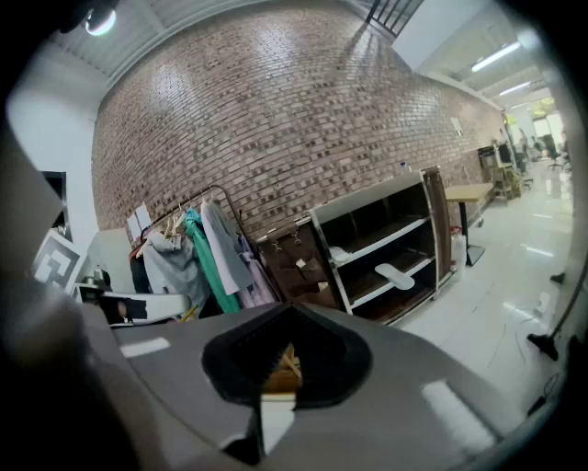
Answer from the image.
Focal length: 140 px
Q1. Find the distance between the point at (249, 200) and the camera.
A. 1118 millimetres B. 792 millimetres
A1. A.

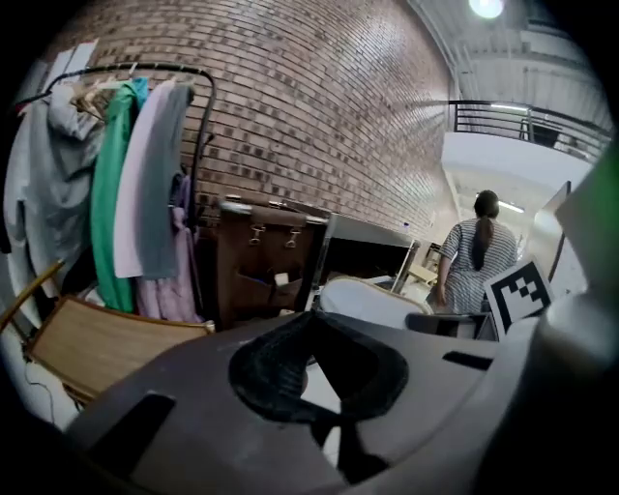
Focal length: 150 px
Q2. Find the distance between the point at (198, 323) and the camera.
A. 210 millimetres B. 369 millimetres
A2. B.

